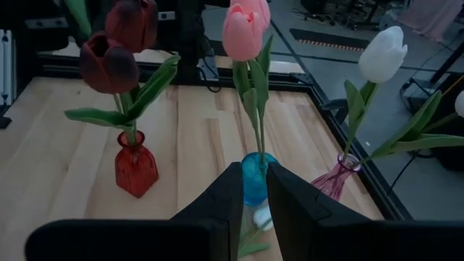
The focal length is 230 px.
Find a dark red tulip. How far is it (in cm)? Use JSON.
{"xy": [109, 65], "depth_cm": 13.4}
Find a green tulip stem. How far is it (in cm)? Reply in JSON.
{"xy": [424, 130], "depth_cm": 23.5}
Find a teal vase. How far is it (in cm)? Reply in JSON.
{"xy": [255, 187], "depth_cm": 36.5}
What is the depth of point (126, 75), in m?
0.147
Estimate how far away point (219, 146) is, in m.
0.492
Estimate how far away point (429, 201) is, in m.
1.566
